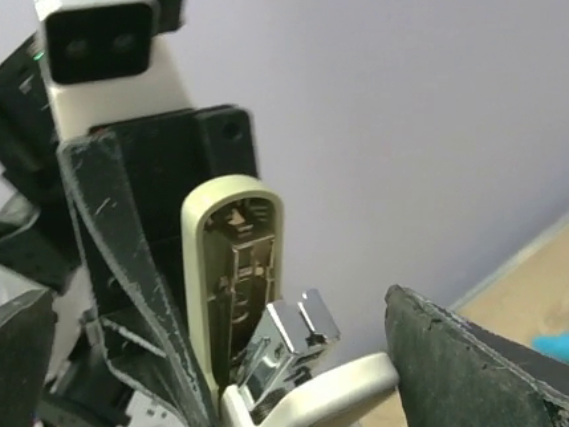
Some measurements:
- depth from camera for the chrome magazine located at [289, 337]
I need it in inches.
- The depth is 5.6 in.
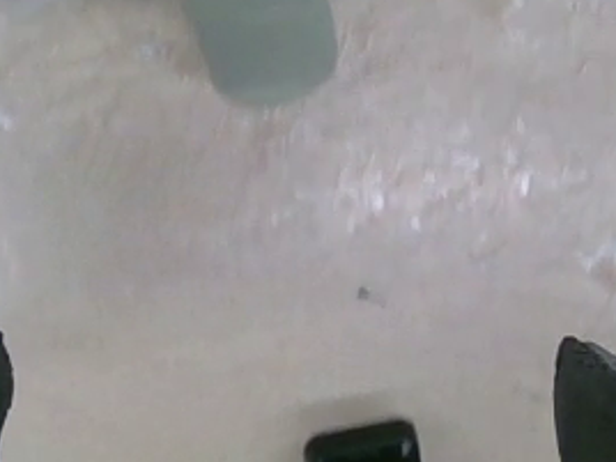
- depth from camera for the point at [322, 212]
I need it in inches.
- The depth is 10.1 in.
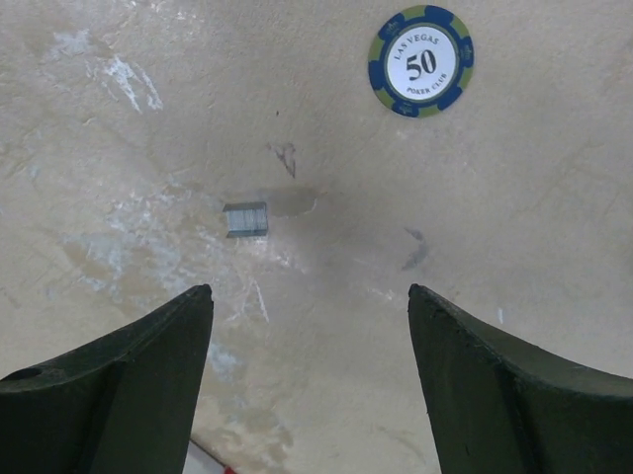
- depth from camera for the point at [362, 347]
I need it in inches.
- The depth is 8.4 in.
